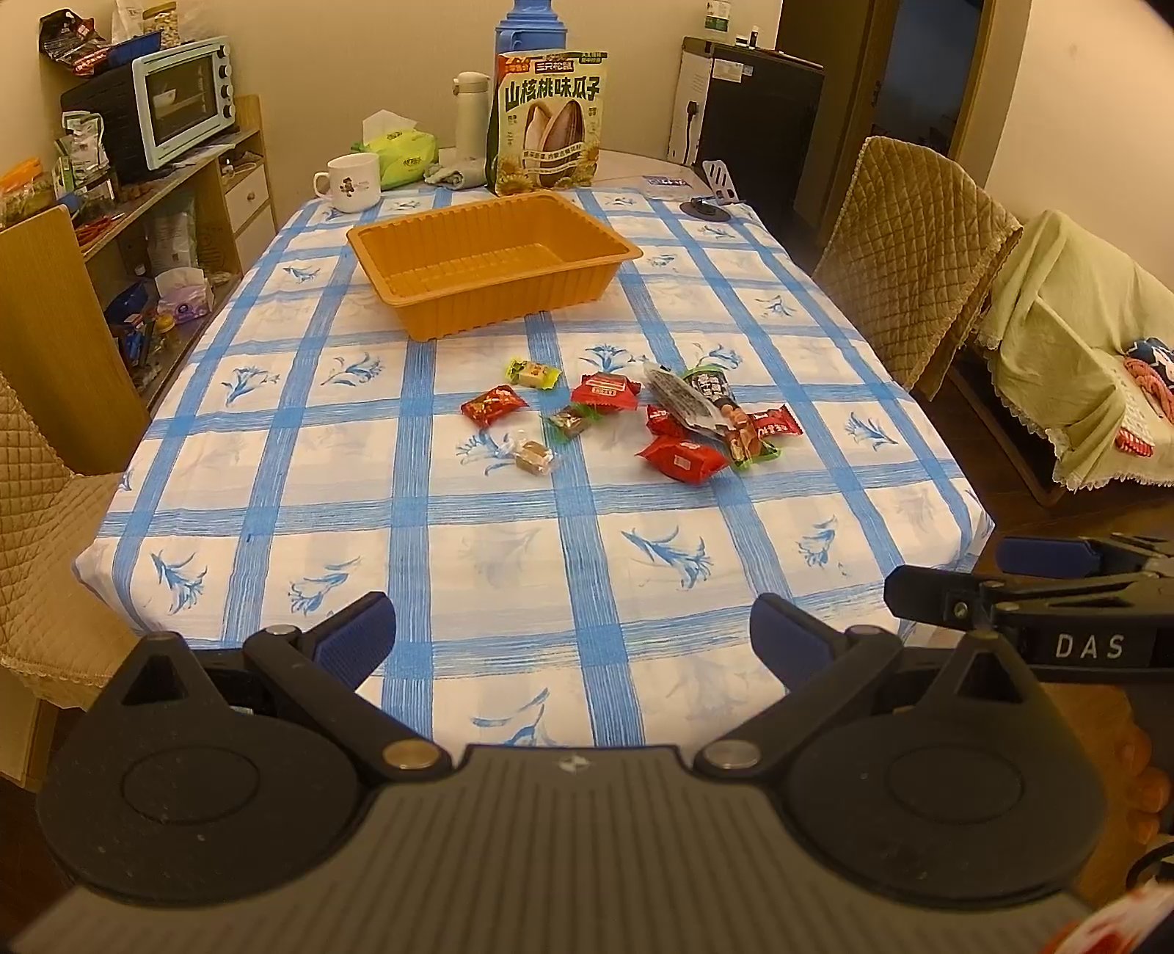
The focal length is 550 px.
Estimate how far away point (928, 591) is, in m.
0.176
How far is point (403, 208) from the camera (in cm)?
76.5
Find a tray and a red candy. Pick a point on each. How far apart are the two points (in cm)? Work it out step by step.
Tray: pixel (454, 269), depth ≈ 61.8 cm
Red candy: pixel (687, 461), depth ≈ 39.8 cm
Difference in the image plane ≈ 32.4 cm
Depth difference = 61.8 - 39.8 = 22.0 cm
Distance = √(difference in the image plane² + depth difference²) = √(32.4² + 22.0²) = 39.2 cm
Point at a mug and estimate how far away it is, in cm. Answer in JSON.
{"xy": [352, 173], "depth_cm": 70.3}
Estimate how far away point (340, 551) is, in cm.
34.6
